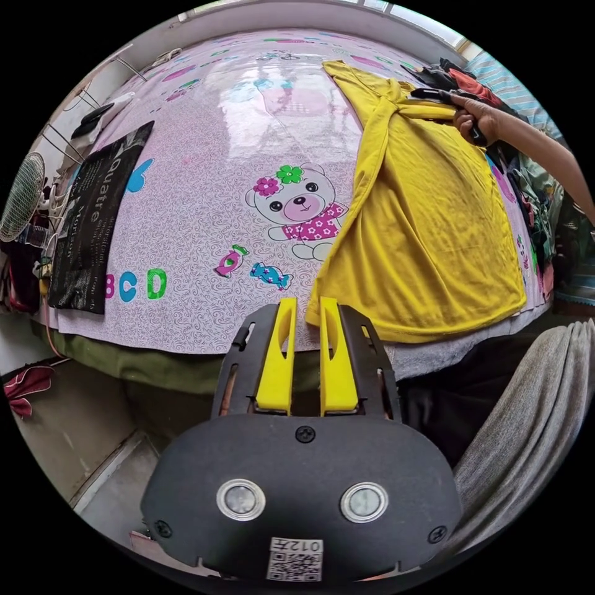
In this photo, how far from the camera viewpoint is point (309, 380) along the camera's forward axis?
0.185 meters

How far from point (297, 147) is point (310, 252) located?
0.498ft

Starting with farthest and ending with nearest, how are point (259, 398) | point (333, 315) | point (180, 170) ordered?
1. point (180, 170)
2. point (333, 315)
3. point (259, 398)

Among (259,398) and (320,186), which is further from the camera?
(320,186)

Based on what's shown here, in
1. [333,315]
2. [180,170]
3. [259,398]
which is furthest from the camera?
[180,170]

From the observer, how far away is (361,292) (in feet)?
0.620

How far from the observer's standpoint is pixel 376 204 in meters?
0.189

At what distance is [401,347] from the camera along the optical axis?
7.36 inches

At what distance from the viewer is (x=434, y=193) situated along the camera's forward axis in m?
0.194

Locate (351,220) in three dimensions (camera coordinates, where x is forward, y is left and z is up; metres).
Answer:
(0.175, -0.056, 0.089)

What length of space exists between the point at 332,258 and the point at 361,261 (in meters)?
0.036

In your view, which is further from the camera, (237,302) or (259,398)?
(237,302)

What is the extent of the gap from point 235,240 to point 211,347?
4.59 inches

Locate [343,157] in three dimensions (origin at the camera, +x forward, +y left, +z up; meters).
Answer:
(0.180, -0.057, 0.192)

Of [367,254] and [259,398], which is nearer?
[259,398]

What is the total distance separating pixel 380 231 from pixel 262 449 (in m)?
0.226

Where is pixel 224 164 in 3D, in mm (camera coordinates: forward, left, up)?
(168, 98, 175)

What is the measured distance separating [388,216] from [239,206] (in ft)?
0.594

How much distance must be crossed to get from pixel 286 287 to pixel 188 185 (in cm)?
18.7

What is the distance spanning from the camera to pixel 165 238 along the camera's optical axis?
16.6cm

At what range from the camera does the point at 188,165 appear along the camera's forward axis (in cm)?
16.1

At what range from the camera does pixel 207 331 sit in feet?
0.544

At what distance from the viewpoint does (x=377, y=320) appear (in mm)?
190
